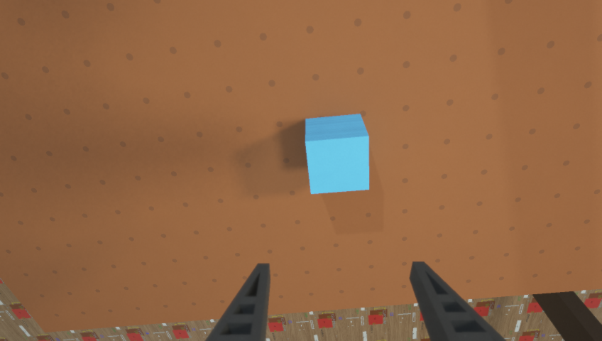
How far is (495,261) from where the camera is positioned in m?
0.335

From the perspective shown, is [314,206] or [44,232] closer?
[314,206]

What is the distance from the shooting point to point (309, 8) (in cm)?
22.6

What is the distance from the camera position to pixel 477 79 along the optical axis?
247mm

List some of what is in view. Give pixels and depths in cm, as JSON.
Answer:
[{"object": "cube", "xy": [337, 153], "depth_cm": 23.2}]

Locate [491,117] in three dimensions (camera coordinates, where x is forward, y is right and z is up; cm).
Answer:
(26.1, 14.8, 4.1)

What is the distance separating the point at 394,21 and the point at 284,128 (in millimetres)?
110

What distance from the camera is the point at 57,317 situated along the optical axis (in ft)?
1.282

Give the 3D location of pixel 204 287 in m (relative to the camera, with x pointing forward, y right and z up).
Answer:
(0.361, -0.103, -0.125)

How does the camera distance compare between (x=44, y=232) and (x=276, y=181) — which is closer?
(x=276, y=181)

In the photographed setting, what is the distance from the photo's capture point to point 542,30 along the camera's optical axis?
23.0cm

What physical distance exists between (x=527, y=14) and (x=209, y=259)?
33.3cm

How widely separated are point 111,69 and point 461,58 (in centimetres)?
25.4

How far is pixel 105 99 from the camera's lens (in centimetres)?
26.0

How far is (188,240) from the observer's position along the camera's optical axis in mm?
329

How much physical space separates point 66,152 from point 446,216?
0.336 m

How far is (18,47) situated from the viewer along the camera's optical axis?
242 mm

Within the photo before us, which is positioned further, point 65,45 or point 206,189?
point 206,189
